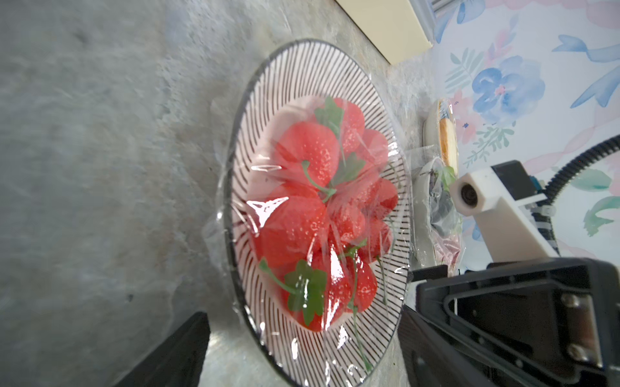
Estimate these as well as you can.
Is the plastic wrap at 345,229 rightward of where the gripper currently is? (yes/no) yes
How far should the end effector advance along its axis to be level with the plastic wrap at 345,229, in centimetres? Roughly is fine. around 3 cm
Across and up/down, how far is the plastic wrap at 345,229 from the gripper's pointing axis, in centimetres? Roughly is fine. right: 2 cm / up: 2 cm
